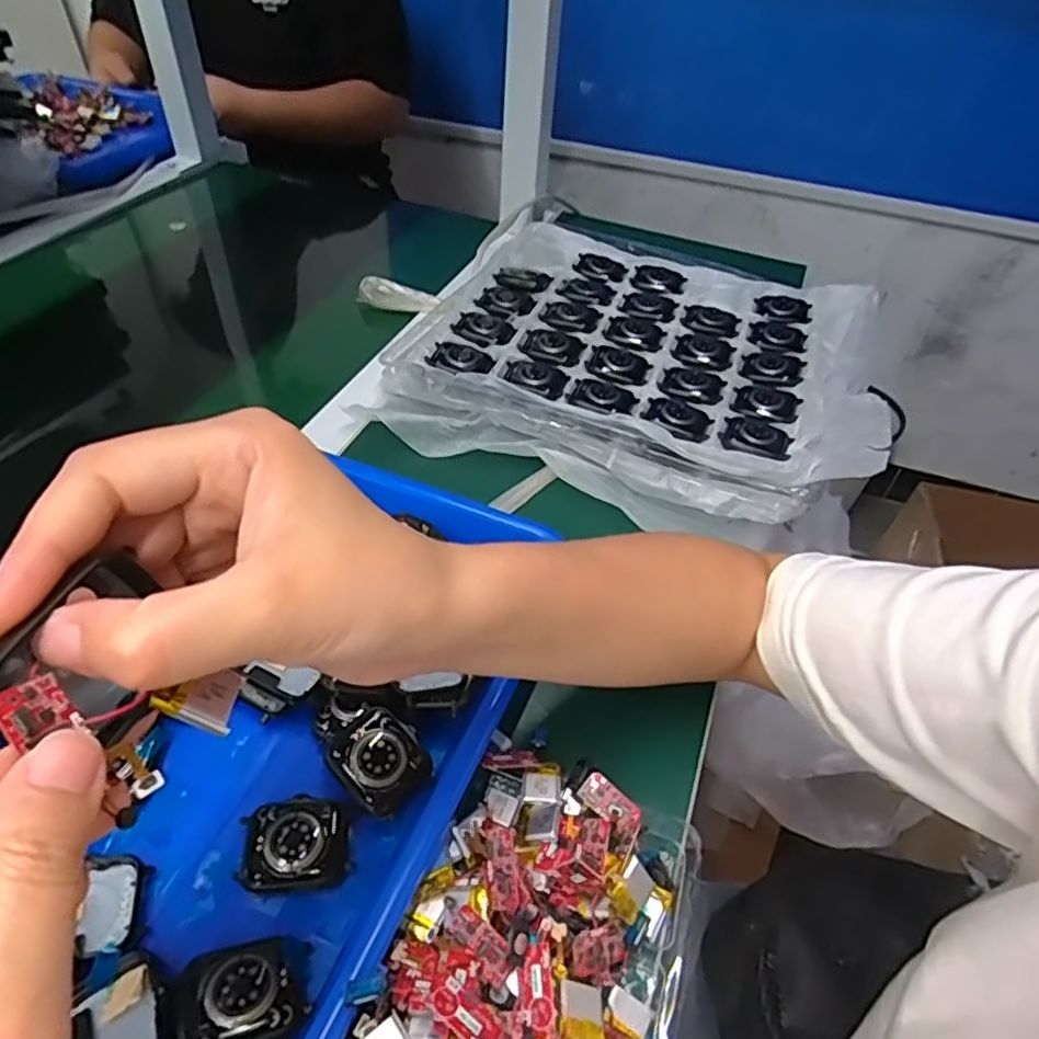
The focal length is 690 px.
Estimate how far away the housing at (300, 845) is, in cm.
29.5
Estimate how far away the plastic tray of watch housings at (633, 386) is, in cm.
53.7
